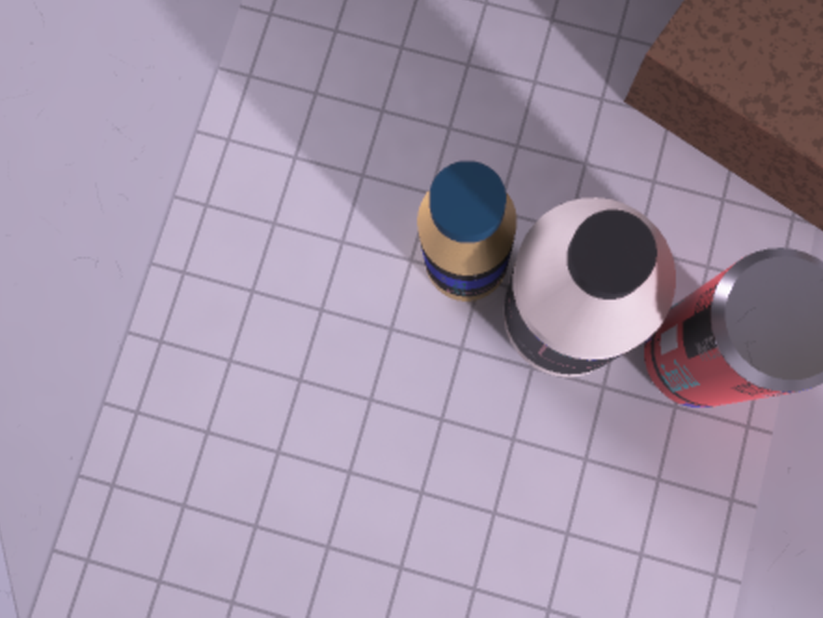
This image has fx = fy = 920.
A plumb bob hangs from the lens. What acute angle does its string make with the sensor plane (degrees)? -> about 81 degrees
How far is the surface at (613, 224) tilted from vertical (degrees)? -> about 90 degrees
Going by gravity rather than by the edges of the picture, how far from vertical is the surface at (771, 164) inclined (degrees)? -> about 0 degrees
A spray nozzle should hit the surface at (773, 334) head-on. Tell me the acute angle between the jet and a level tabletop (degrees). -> about 90 degrees
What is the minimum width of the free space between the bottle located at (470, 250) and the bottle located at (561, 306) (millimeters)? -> about 4mm
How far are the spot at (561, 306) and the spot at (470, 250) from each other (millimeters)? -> about 49mm
